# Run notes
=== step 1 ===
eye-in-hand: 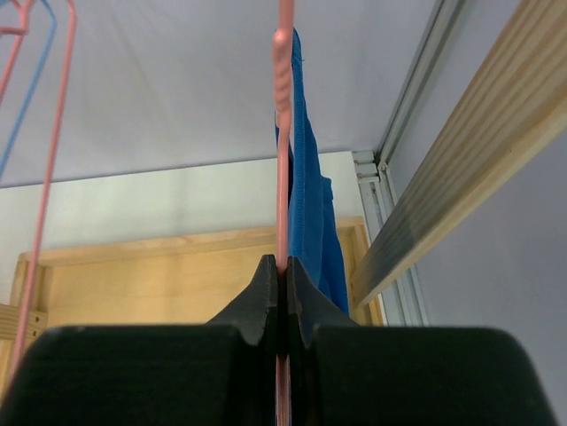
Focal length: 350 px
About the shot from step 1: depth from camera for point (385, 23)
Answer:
42.8 cm
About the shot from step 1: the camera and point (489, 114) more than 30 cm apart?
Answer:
no
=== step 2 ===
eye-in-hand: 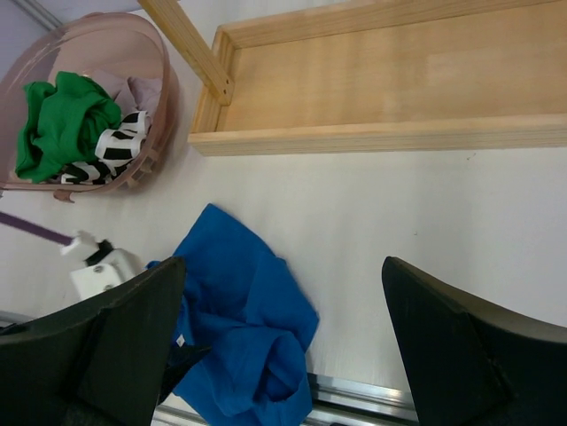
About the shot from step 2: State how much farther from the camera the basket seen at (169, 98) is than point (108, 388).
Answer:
47.9 cm
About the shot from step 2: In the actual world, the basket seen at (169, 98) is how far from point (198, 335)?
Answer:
37.1 cm
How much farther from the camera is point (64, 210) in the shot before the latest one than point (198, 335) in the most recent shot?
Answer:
19.3 cm
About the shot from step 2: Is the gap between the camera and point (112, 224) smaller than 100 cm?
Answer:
yes
